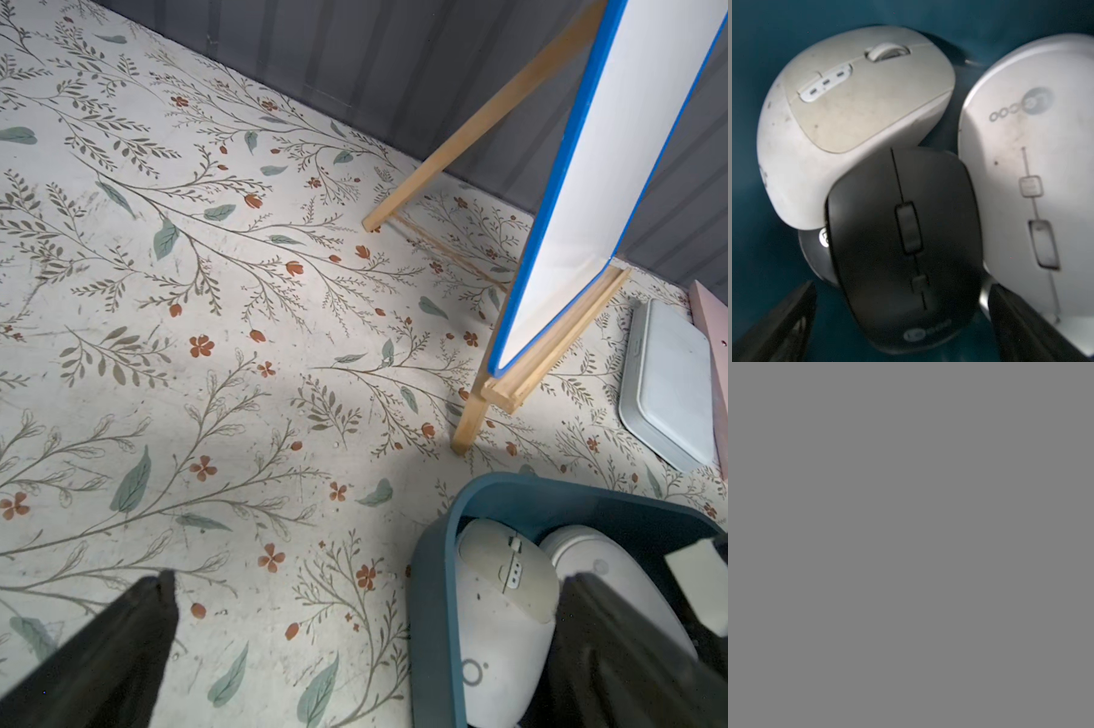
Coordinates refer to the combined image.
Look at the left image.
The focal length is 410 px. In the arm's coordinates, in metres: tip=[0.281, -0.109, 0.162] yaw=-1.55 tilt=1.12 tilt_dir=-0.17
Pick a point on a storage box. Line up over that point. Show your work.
Storage box: at (432, 597)
Spot straight below the gripper: (255, 636)
Gap right in the image ≈ 0.078 m
Gap up in the image ≈ 0.014 m
Image right, in the arm's axes = (cos(yaw), sin(yaw)) = (cos(-1.55), sin(-1.55)) = (0.021, -1.000)
Image up, in the arm's axes = (-sin(yaw), cos(yaw)) = (1.000, 0.021)
Move = gap right · image right + gap up · image up = 0.078 · (0.021, -1.000) + 0.014 · (1.000, 0.021) = (0.016, -0.078) m
New position = tip + move = (0.281, -0.109) + (0.016, -0.078) = (0.297, -0.187) m
Length of the move = √(0.016² + (-0.078)²) = 0.080 m
Lined up to begin with (within 0.02 m)? 0.080 ≥ 0.02, so no
